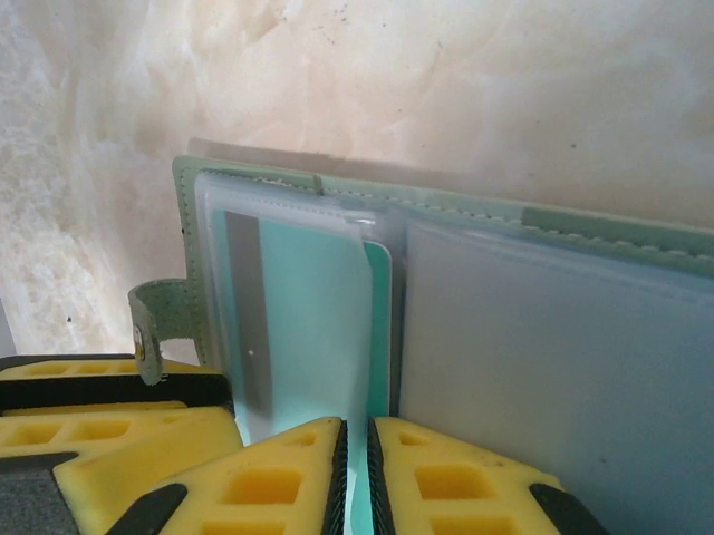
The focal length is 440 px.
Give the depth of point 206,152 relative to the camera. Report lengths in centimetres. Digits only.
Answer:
12.6
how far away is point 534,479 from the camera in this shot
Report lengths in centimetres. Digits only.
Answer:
6.6
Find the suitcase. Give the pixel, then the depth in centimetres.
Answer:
No suitcase in this image
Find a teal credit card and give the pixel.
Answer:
383,323
